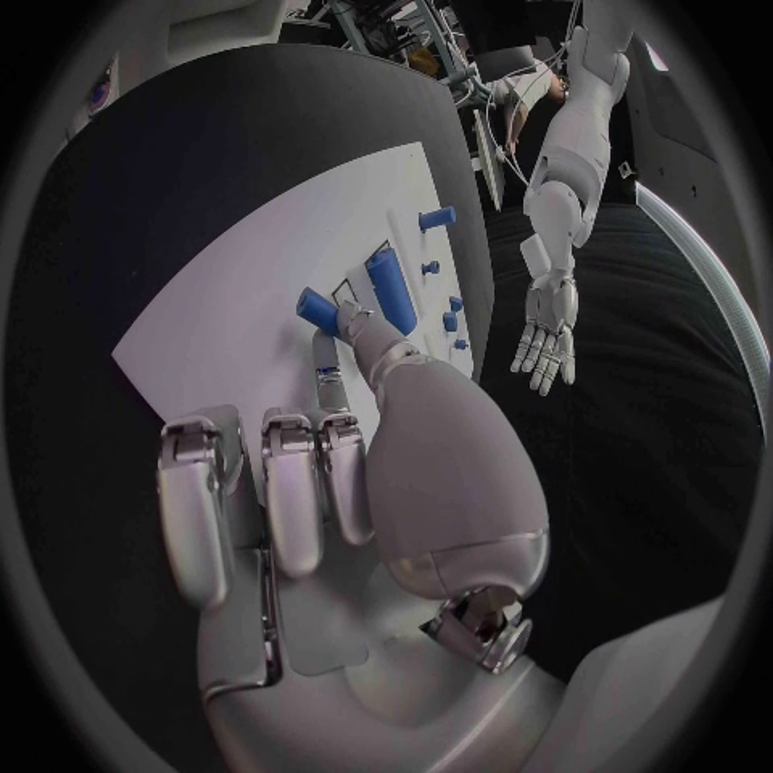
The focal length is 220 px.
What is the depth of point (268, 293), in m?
0.123
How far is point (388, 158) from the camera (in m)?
0.199
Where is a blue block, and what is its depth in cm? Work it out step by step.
Position in the image: (387, 285)
Endpoints: (377, 296), (406, 285)
Size in the image = sqrt((406 - 377)^2 + (296 - 285)^2) = 31 px
Actual size ≈ 2.6 cm
Depth = focal length * actual size / size in the image = 220 * 2.6 / 31 = 18.5 cm
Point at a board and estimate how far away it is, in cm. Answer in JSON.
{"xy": [210, 338], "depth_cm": 9.8}
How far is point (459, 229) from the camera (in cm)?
38.2
